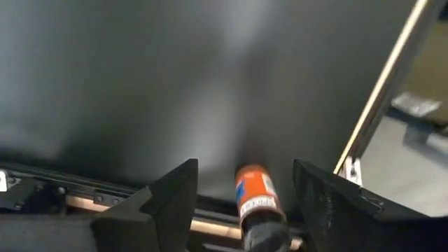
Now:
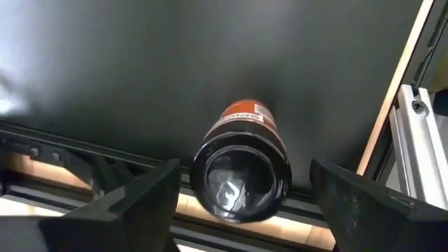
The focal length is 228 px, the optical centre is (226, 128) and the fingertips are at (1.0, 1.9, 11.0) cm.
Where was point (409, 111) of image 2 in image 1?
[347, 176]
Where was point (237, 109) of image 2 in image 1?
[254, 188]
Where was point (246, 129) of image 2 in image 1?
[268, 219]
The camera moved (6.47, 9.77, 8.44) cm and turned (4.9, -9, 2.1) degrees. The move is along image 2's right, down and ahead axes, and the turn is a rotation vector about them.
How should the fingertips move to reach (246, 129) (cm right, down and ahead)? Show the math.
Match in image 1: (268, 219)
Lens distortion: small
With the camera's turn undone = (268, 219) rotated by (-4.9, 9, -2.1) degrees = (313, 245)
Disparity in y = 245 - 129 = 116 px
Pixels from centre = 245 - 128 = 117 px
Depth = (focal length · move down - pixels from centre · move ahead) / disparity = (228 · 9.77 - 117 · 8.44) / 116 = (2227.56 - 987.48) / 116 = 1240.08 / 116 = 10.7 cm
Right of the camera = (x - centre x) · depth / focal length = (246 - 226) · 10.7 / 228 = 0.9 cm
Down from the camera = (y - centre y) · depth / focal length = (129 - 128) · 10.7 / 228 = 0.0 cm
Offset = (right, down, depth) - fingertips = (0.9, 0.0, 10.7) - (1.0, 1.9, 11.0) = (-0.1, -1.9, -0.3) cm
If I closed now, would that point be between the fingertips? no
